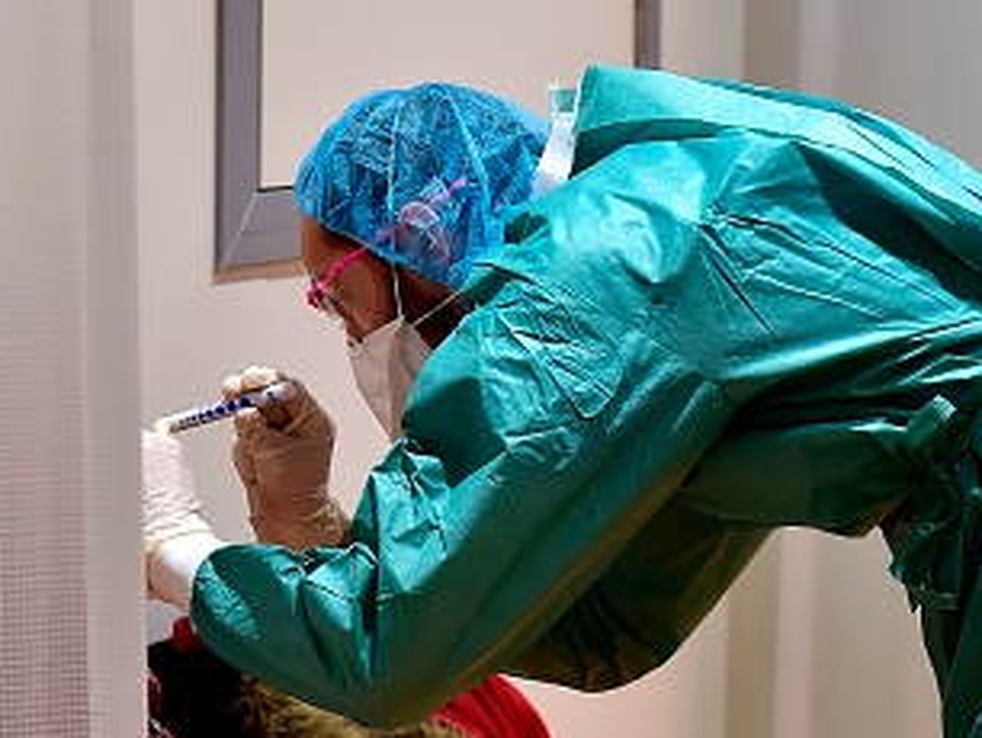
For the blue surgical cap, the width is 0.7 feet.
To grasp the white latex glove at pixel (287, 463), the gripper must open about 0.3 feet.
